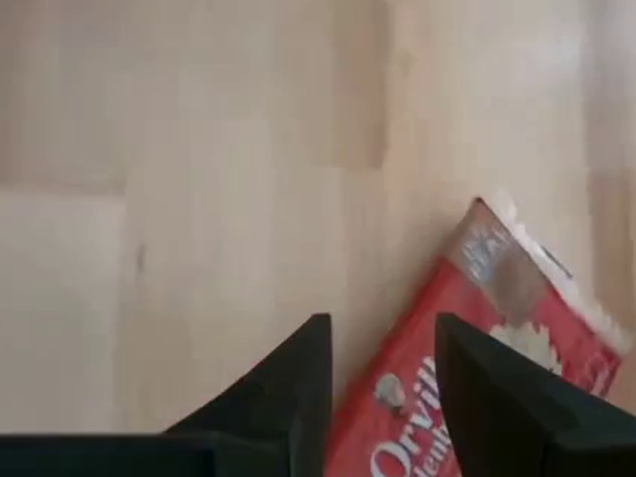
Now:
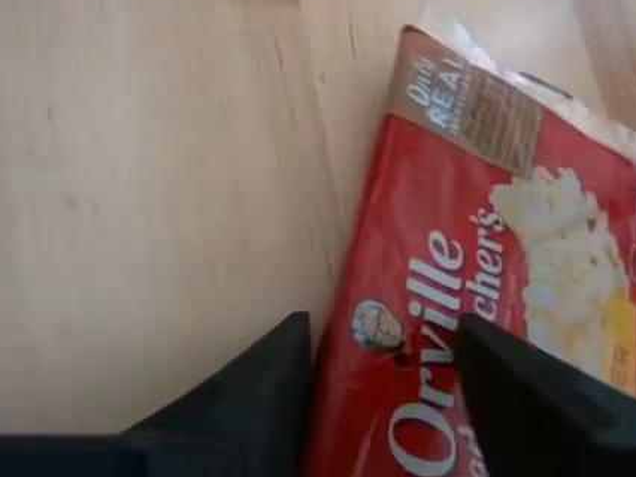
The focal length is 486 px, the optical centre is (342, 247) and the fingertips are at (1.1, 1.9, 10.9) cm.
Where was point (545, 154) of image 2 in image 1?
[535, 314]
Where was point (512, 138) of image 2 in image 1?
[517, 296]
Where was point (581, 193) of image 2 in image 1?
[548, 347]
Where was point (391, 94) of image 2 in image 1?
[448, 245]
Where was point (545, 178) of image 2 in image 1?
[529, 330]
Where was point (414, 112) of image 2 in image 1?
[461, 263]
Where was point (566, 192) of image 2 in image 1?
[539, 343]
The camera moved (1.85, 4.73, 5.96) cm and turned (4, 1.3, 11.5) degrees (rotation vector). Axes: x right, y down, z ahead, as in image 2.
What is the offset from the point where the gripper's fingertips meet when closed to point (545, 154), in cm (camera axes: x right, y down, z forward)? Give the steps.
Match in image 1: (535, 314)
Lens distortion: small
Corrected for the turn = (535, 314) rotated by (-4, -1.3, -11.5) degrees = (537, 309)
Parallax in y = 309 - 154 = 155 px
Pixels from centre = 309 - 247 = 62 px
Depth = (focal length * move down - pixels from centre * move ahead) / parallax = (486 * 4.73 - 62 * 5.96) / 155 = (2298.78 - 369.52) / 155 = 1929.26 / 155 = 12.4 cm
Right of the camera = (x - centre x) * depth / focal length = (545 - 342) * 12.4 / 486 = 5.2 cm
Down from the camera = (y - centre y) * depth / focal length = (154 - 247) * 12.4 / 486 = -2.4 cm
From the fingertips = (right, down, depth) - fingertips = (5.2, -2.4, 12.4) - (1.1, 1.9, 10.9) = (4.1, -4.3, 1.5) cm
Would closing now pinch that exact spot? no
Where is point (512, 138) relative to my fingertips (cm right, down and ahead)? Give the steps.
Match in image 1: (517, 296)
Lens distortion: small
Corrected for the turn = (517, 296) rotated by (-4, -1.3, -11.5) degrees = (515, 295)
Parallax in y = 295 - 138 = 157 px
Pixels from centre = 295 - 247 = 48 px
Depth = (focal length * move down - pixels from centre * move ahead) / parallax = (486 * 4.73 - 48 * 5.96) / 157 = (2298.78 - 286.08) / 157 = 2012.7 / 157 = 12.8 cm
Right of the camera = (x - centre x) * depth / focal length = (512 - 342) * 12.8 / 486 = 4.5 cm
Down from the camera = (y - centre y) * depth / focal length = (138 - 247) * 12.8 / 486 = -2.9 cm
From the fingertips = (right, down, depth) - fingertips = (4.5, -2.9, 12.8) - (1.1, 1.9, 10.9) = (3.4, -4.8, 1.9) cm
Would closing now pinch that exact spot? no
